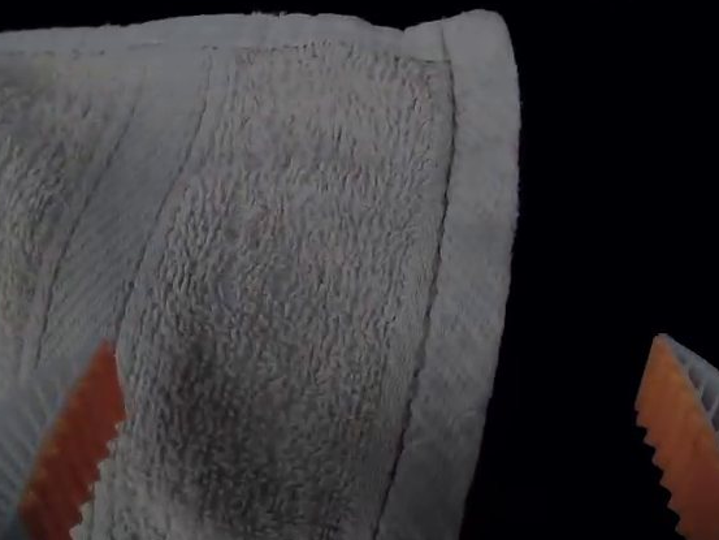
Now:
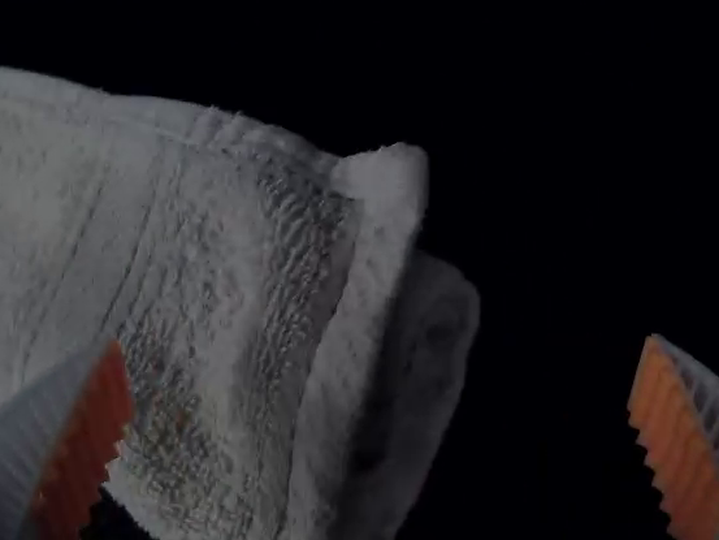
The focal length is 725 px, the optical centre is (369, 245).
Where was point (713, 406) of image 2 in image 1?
on the gripper
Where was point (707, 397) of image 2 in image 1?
on the gripper
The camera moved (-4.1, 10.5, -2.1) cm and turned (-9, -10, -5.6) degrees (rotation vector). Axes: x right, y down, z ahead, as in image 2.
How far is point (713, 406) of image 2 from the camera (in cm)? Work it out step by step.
In image 1: it moves with the camera, so can't triangulate
Estimated depth ≈ 10.2 cm
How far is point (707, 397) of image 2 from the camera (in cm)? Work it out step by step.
In image 1: it moves with the camera, so can't triangulate
Estimated depth ≈ 10.4 cm
